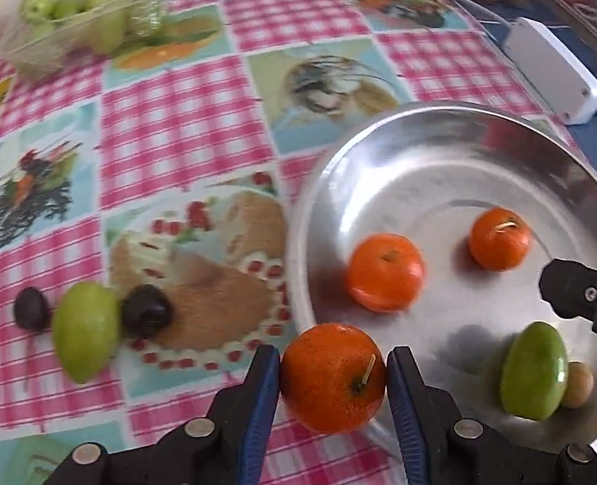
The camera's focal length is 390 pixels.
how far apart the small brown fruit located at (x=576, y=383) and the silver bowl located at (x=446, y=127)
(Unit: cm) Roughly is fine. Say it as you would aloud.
Eighteen centimetres.
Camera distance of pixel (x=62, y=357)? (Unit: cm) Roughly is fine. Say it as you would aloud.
Sixteen centimetres.
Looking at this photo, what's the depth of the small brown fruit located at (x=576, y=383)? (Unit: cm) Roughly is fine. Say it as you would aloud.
Fifteen centimetres.
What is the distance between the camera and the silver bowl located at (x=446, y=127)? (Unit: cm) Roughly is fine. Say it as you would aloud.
Twenty-three centimetres.
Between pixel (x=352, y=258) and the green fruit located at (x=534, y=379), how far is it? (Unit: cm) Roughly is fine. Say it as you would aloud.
Eleven centimetres.
